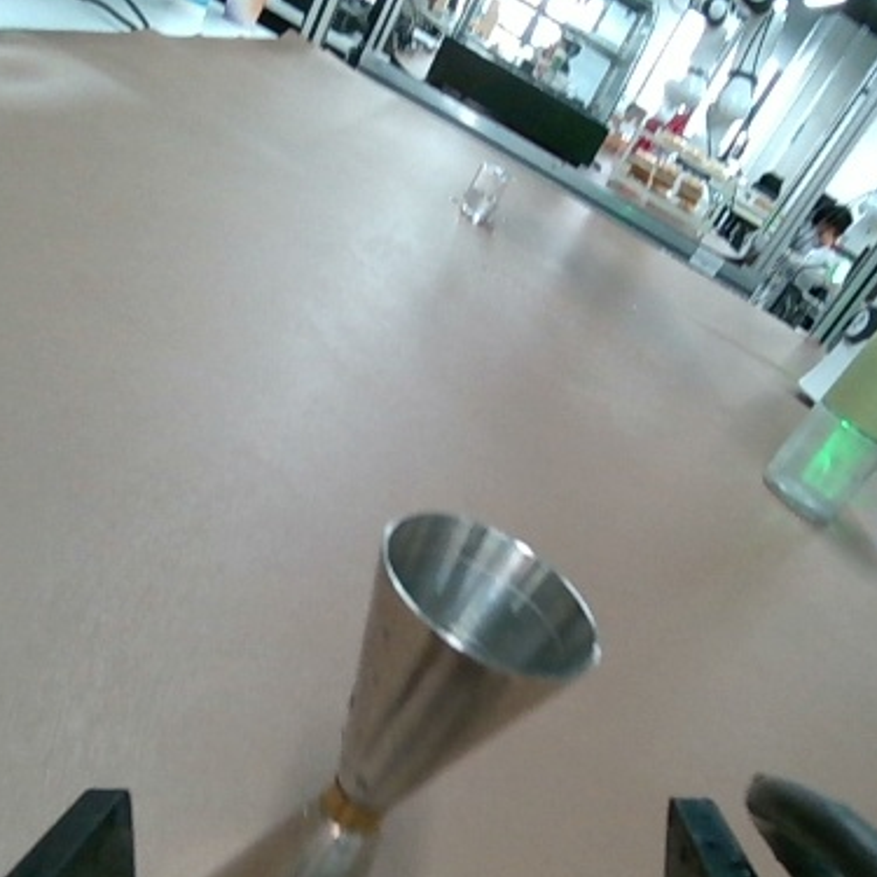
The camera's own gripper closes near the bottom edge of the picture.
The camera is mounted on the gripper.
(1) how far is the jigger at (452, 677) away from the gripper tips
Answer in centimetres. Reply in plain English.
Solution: Measured at the fingertips, my distance to the jigger at (452, 677) is 3.2 cm.
